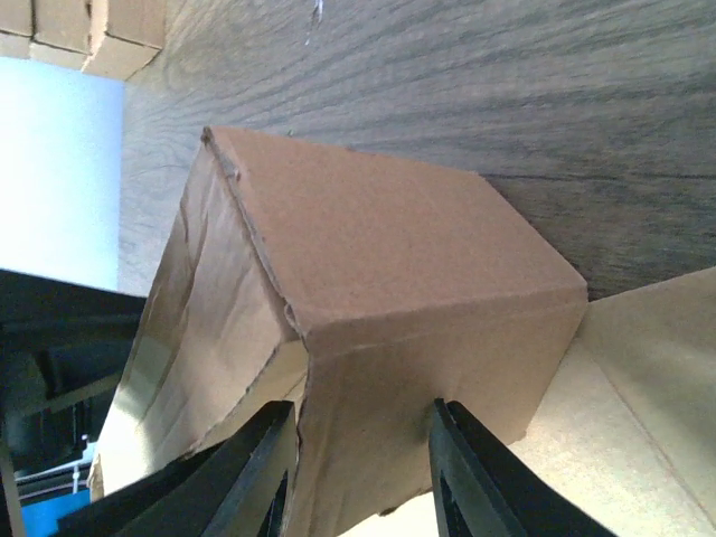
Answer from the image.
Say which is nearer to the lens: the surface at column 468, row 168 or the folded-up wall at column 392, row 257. The folded-up wall at column 392, row 257.
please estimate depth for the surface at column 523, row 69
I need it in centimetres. Around 13.4 centimeters.
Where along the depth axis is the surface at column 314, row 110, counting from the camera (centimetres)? Around 22.5 centimeters.
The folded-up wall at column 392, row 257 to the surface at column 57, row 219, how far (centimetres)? Around 70.5 centimeters.
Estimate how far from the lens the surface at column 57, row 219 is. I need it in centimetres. Around 63.1 centimeters.
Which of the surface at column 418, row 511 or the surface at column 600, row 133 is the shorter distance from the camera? The surface at column 600, row 133.
